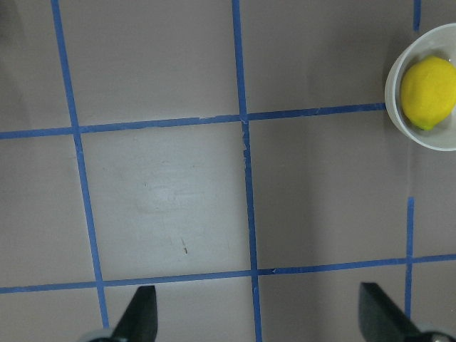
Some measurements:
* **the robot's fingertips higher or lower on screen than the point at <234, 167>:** Lower.
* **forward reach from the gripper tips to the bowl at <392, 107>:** 0.259 m.
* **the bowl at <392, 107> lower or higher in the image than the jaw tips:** Higher.
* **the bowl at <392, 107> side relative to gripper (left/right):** Right.
